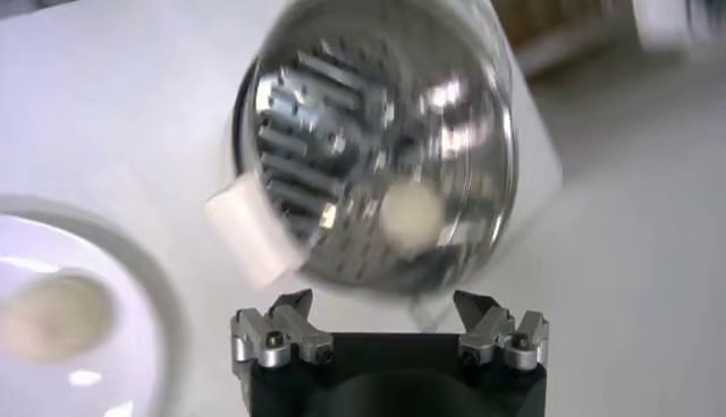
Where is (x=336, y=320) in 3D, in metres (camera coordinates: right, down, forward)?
(-0.043, 0.154, 0.520)

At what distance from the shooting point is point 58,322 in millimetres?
372

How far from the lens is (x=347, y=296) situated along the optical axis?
532 mm

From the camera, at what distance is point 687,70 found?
0.648 metres

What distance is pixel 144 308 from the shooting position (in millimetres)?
404

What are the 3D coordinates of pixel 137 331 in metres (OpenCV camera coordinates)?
(-0.250, 0.132, 0.401)

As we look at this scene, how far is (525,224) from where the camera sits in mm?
604

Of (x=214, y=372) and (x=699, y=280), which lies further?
(x=699, y=280)

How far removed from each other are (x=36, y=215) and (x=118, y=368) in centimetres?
18.0

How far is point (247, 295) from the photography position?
1.534ft

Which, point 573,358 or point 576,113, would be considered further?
point 576,113

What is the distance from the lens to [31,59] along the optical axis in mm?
385

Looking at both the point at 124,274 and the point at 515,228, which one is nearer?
the point at 124,274

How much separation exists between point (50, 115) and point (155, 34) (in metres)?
0.148

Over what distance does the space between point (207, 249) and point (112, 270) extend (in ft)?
0.318

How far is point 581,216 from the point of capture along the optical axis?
540 millimetres

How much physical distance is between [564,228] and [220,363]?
503 mm
